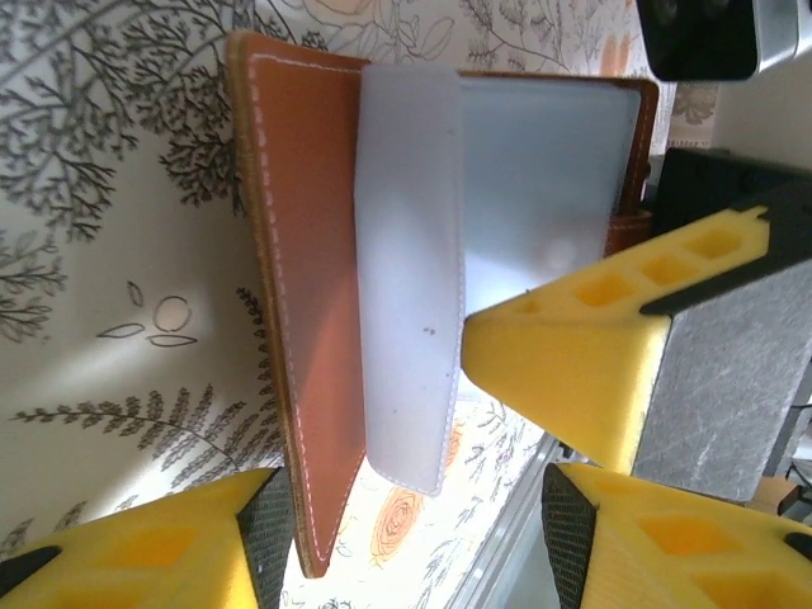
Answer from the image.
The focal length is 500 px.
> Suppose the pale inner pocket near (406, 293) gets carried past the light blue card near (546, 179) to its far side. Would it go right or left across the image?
right
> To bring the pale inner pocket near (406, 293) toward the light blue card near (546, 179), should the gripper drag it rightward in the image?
yes
